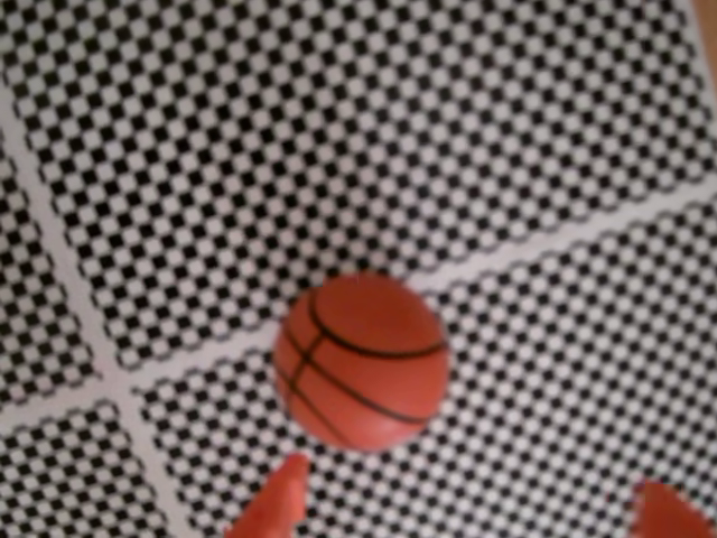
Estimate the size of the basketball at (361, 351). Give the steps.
Actual size ≈ 5.2 cm
Edge pixels: (361, 274), (361, 448)
Apparent size = 448 - 274 = 174 px
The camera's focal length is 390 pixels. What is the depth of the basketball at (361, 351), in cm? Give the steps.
Depth = focal length * actual size / apparent size = 390 * 5.2 / 174 = 11.7 cm
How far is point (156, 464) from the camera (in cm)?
17.2
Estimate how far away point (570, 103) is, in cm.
16.2
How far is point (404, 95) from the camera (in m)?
0.157
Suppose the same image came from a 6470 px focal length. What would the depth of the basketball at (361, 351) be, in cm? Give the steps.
Depth = focal length * actual size / apparent size = 6470 * 5.2 / 174 = 193.4 cm
